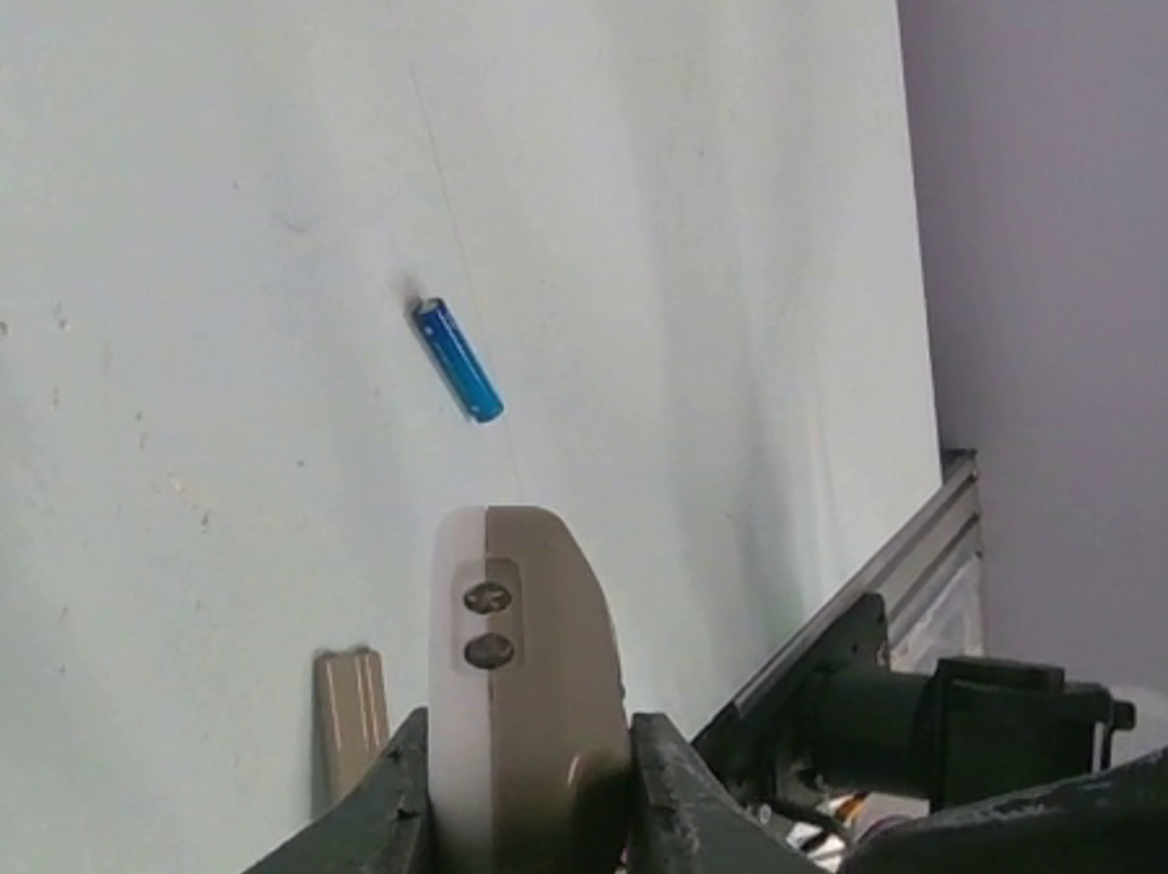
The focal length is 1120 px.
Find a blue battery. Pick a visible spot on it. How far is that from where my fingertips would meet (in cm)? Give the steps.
Where the fingertips would meet: at (546, 733), depth ≈ 14.9 cm
Blue battery: at (432, 315), depth ≈ 34.2 cm
Forward = object depth - fingertip depth = 34.2 - 14.9 = 19.3 cm
Right of the fingertips ≈ -3.7 cm
Down from the fingertips ≈ -10.3 cm
Total distance = sqrt(forward^2 + right^2 + down^2) = sqrt(19.3^2 + (-3.7)^2 + (-10.3)^2) = 22.2 cm
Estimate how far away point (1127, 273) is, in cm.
68.4
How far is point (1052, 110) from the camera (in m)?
0.671
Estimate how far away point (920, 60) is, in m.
0.700
